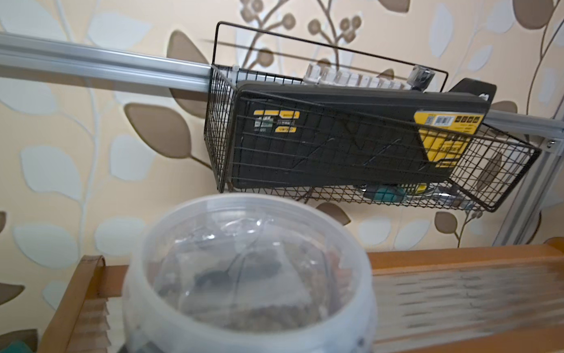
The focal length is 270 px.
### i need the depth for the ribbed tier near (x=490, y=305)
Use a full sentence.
Judging by eye, the ribbed tier near (x=490, y=305) is 23.9 cm from the camera.

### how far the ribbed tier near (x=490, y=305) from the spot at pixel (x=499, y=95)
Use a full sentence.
A string stretched from the ribbed tier near (x=490, y=305) to the spot at pixel (x=499, y=95) would measure 46.8 cm.

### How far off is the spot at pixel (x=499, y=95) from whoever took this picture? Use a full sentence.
From the viewpoint of this photo, the spot at pixel (x=499, y=95) is 56.4 cm away.

